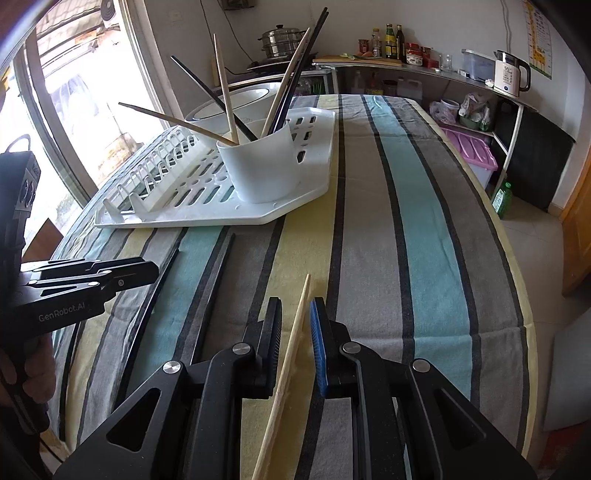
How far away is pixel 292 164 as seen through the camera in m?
0.194

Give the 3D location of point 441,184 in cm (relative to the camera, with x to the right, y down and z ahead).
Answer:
(16.0, -6.9, 20.2)

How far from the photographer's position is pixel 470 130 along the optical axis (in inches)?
37.09

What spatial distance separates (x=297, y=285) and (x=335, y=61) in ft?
3.732

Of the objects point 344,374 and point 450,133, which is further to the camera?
point 450,133

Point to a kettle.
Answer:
(511, 74)

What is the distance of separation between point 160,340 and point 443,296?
0.215 meters

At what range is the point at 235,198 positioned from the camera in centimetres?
22.2

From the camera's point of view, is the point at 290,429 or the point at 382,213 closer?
the point at 290,429

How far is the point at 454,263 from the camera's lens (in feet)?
0.476

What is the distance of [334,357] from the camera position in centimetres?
7.6

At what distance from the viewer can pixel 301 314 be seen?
0.473ft

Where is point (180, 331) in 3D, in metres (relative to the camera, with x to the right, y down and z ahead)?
(-0.087, 0.064, 0.150)

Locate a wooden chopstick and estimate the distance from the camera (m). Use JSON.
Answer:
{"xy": [295, 332], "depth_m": 0.138}

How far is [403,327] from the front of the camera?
12.7 cm

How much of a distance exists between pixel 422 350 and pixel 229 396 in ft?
0.385

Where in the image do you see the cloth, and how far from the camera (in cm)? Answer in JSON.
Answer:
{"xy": [218, 266], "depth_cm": 18.3}

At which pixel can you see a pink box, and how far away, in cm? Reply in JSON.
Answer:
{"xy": [469, 147], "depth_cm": 89.4}

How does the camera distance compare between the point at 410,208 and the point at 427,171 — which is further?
the point at 427,171

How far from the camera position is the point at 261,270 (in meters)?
0.174

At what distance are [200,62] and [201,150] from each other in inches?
44.87
